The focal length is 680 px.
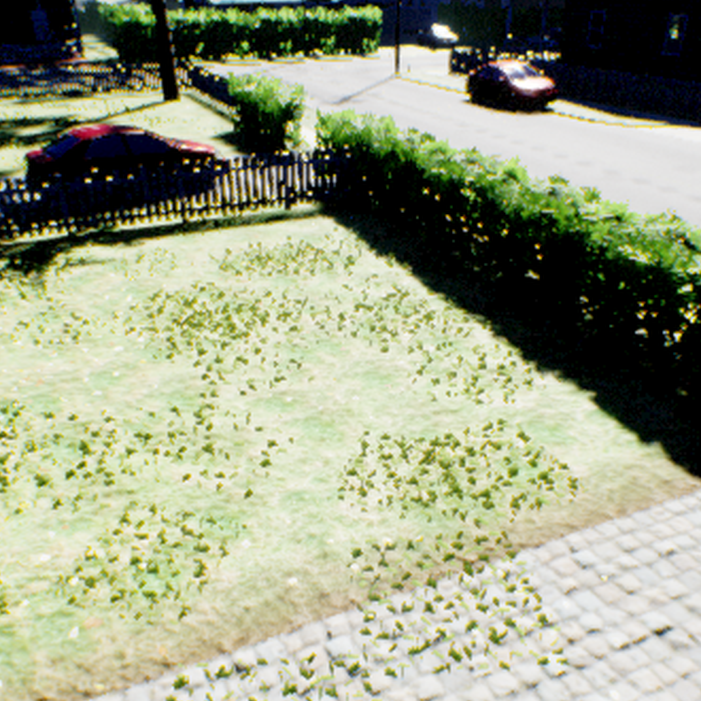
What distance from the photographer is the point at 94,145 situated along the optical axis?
16725 mm

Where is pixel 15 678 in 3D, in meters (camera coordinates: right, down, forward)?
(-2.62, 2.58, 5.14)

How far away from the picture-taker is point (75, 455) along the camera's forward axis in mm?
7783

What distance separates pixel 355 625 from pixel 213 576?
142 centimetres

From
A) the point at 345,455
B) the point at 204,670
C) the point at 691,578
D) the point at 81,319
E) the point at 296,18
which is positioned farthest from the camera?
the point at 296,18

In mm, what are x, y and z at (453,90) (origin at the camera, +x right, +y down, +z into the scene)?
(5264, -13243, 36022)

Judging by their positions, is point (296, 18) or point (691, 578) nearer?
point (691, 578)

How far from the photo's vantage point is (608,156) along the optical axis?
21925 mm

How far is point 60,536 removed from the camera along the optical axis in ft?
21.6

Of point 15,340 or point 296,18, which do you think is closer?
point 15,340

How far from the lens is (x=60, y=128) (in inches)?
1061

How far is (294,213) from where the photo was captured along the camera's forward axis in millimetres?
16489

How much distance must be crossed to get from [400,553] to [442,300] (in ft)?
20.3

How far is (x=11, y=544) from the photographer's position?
6.48 m

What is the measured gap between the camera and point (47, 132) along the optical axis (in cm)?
2615

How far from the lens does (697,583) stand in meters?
6.01

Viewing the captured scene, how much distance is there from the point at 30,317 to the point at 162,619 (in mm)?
7222

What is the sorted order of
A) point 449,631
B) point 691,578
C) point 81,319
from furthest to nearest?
1. point 81,319
2. point 691,578
3. point 449,631

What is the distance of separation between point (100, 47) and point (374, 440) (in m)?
67.3

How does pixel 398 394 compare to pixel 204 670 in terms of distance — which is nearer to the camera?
pixel 204 670

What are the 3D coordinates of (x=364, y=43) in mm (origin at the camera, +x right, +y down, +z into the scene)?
(1023, -23871, 55189)

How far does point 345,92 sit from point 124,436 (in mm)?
31234

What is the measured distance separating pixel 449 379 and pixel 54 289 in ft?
24.5
